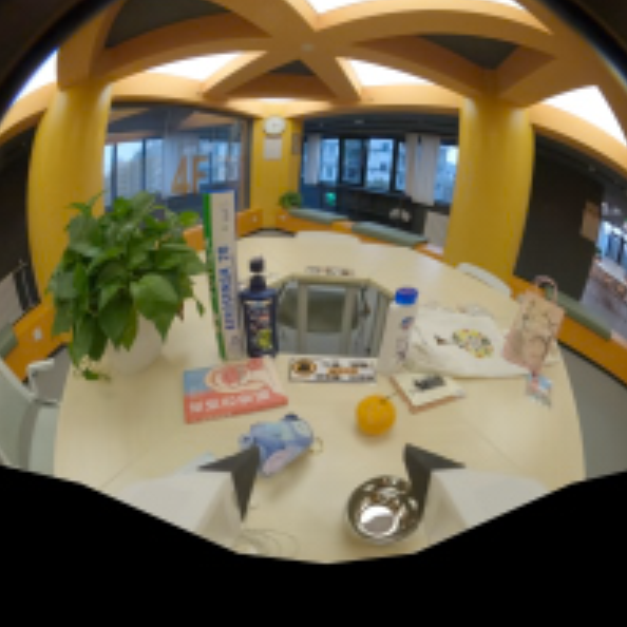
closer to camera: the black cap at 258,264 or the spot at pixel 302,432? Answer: The spot at pixel 302,432.
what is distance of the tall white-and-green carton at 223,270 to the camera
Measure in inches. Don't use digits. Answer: Twenty-one inches.
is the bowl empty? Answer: yes, it looks empty
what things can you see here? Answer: a leafy plant, a tall white and green box, a dark bottle, a white bottle with a blue cap, a red and blue book or flat pack, a blue plush-looking thing, an orange, a shiny metal bowl and a white cloth bag.
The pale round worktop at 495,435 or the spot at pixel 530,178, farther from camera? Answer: The spot at pixel 530,178.
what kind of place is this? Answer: it looks like an indoor meeting or lounge area with yellow pillars and big windows.
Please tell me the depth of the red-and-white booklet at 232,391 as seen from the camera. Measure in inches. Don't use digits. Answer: Twenty-one inches.
